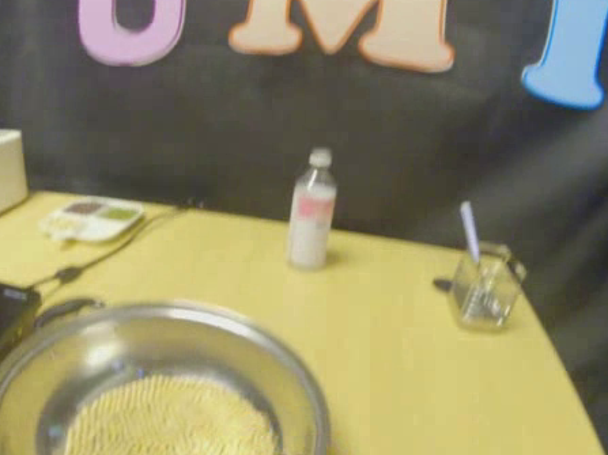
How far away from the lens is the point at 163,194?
91.5cm

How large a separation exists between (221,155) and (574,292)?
2.756 feet

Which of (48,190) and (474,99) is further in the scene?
(48,190)

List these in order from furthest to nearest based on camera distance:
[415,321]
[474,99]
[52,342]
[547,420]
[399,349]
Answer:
[474,99]
[415,321]
[399,349]
[547,420]
[52,342]

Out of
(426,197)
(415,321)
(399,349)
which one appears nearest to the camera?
(399,349)

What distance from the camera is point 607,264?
2.669 ft

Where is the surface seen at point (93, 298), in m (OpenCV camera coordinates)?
(-0.277, 0.097, 0.520)

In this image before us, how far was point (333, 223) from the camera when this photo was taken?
0.877m

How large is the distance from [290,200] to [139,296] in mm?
413

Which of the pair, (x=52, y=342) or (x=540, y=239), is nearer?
(x=52, y=342)

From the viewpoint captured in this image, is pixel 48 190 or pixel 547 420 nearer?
pixel 547 420

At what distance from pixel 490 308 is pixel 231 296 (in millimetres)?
360

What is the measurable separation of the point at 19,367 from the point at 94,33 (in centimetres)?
83.3

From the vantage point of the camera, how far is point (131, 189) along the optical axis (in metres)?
0.921

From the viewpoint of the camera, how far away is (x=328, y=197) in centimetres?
64.3

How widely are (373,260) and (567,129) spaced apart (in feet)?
1.669

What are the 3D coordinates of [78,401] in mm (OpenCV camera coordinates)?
(-192, 159, 306)

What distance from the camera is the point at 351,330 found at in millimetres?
531

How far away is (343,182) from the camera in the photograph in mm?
858

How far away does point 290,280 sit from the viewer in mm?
641

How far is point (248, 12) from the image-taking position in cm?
73.9

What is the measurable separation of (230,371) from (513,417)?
30.9cm

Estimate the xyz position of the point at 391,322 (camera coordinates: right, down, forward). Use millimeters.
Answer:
(117, 142, 562)
